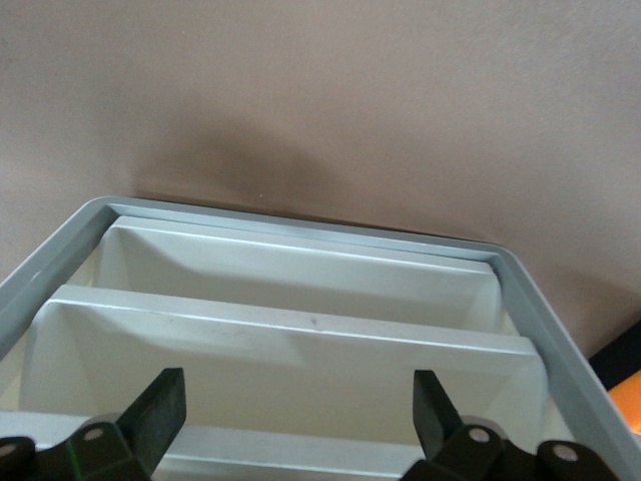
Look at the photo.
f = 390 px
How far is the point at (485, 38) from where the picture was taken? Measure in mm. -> 199 mm.
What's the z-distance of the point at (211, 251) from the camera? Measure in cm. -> 25 cm.
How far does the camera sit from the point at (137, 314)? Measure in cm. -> 19 cm.
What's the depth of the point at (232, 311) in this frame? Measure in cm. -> 20 cm.
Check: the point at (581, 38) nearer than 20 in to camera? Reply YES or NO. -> YES.
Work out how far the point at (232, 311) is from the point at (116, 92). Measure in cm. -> 15 cm.
